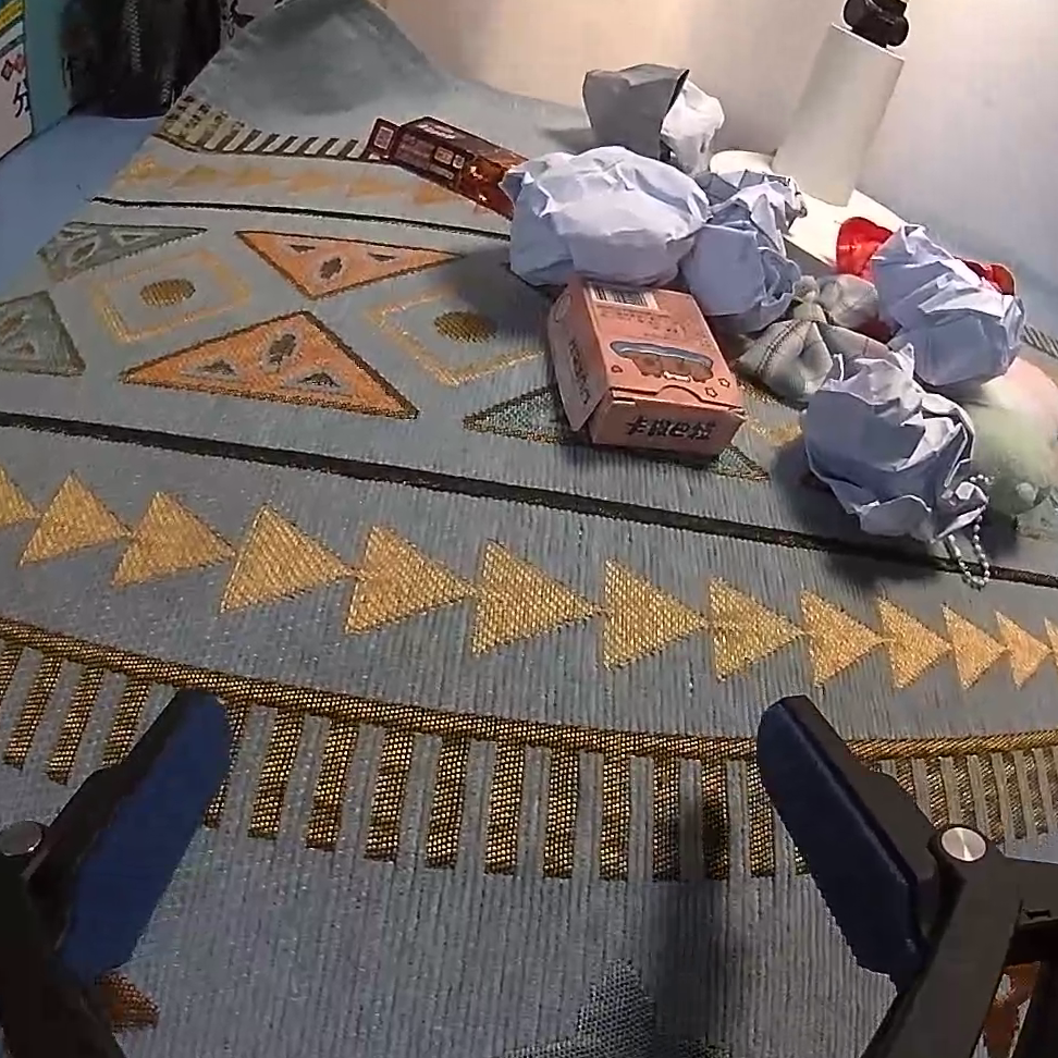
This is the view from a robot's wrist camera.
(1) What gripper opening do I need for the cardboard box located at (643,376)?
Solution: 5.4 cm.
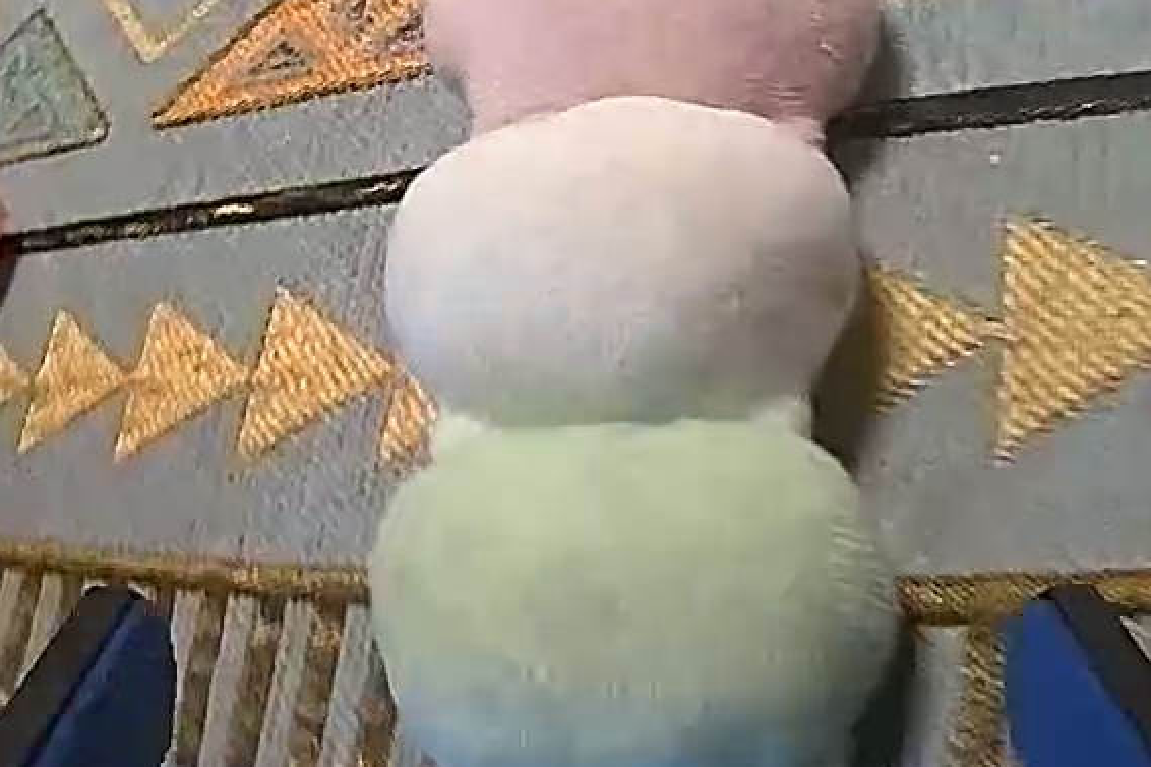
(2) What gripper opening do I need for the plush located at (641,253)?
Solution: 3.4 cm.
